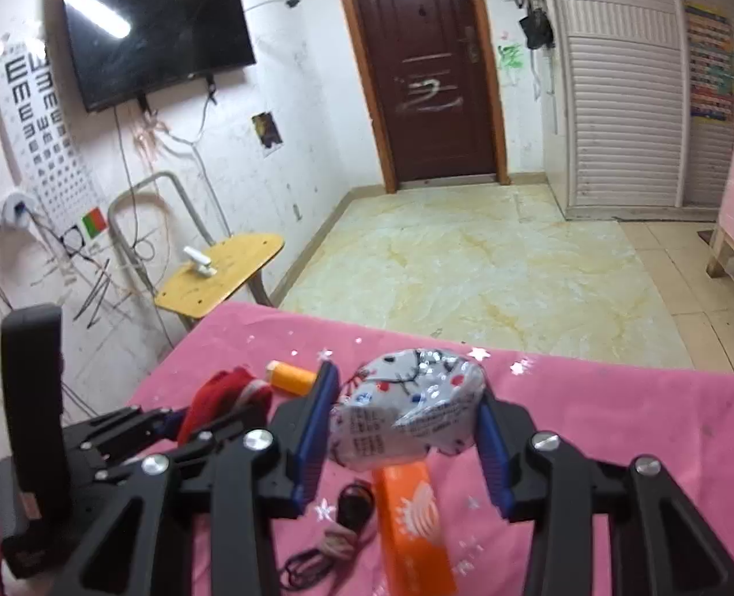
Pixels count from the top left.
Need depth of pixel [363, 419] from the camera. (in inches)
3.8 inches

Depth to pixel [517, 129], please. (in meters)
2.027 meters

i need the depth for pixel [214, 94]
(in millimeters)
1229 millimeters

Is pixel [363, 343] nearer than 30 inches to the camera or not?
Yes

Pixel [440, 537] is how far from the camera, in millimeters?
138 millimeters

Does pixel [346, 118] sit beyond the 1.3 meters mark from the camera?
Yes

